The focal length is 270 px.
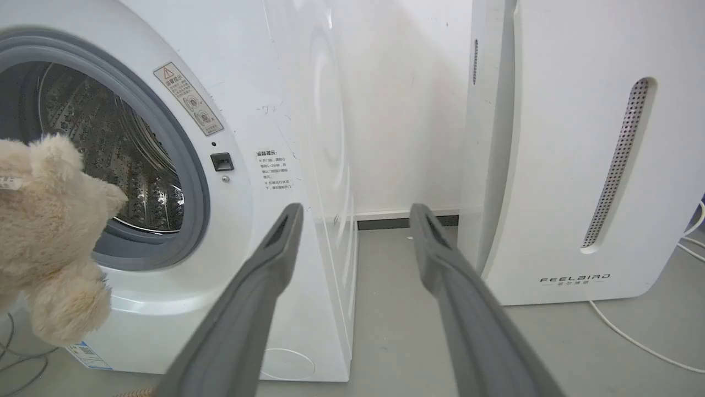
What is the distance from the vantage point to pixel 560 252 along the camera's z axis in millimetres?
522

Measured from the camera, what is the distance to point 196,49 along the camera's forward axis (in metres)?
0.245

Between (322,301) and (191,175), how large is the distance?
0.809 ft

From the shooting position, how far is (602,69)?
0.354 metres

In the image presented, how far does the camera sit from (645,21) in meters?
0.318

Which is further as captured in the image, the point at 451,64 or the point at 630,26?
the point at 451,64

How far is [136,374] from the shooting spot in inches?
23.29

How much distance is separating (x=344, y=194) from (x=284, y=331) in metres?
0.311

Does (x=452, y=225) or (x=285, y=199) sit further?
(x=452, y=225)

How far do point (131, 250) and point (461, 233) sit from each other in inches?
27.96

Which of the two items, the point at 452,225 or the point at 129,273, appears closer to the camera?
the point at 129,273

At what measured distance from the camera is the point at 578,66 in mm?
357

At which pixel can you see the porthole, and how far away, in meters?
(138, 166), 0.659 meters

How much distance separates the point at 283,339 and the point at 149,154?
558mm

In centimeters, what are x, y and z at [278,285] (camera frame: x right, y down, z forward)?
(-2.2, 2.7, 8.2)

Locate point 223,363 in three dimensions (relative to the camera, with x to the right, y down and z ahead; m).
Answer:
(-0.026, 0.035, 0.055)

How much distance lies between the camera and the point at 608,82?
0.360 m

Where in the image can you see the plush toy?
[50,243]

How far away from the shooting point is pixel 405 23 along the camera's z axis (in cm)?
66.2
